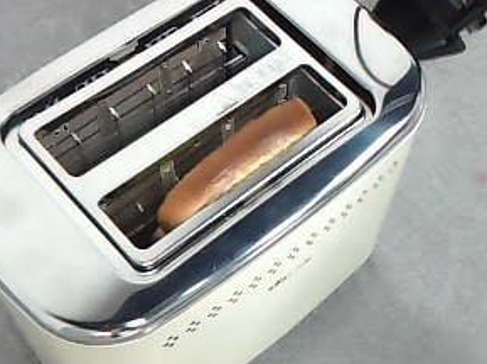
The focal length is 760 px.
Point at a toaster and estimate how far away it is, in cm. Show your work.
Pixel: (211, 302)
Endpoints: (8, 308), (402, 45)
Apparent span = √((402 − 8)² + (308 − 45)²) = 474 px
True span ≈ 24.6 cm
Depth = focal length × true span ÷ apparent span = 760 × 24.6 ÷ 474 = 39.4 cm
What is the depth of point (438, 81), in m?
0.647
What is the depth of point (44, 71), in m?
0.398
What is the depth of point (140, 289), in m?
0.349
